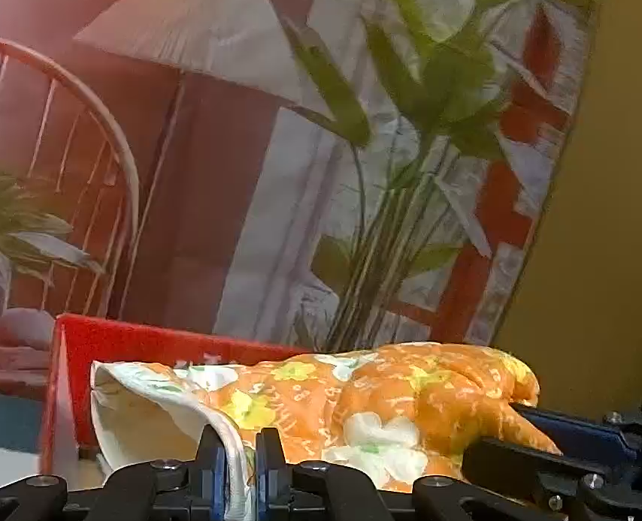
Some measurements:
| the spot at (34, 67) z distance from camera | 45.7 centimeters. |
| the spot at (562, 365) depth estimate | 71.9 centimeters. |
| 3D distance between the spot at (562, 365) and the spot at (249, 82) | 55.2 centimeters. |
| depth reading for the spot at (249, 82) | 53.3 centimeters. |
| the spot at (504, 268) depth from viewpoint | 70.2 centimeters. |
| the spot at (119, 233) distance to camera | 54.0 centimeters. |
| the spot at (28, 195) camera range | 49.5 centimeters. |
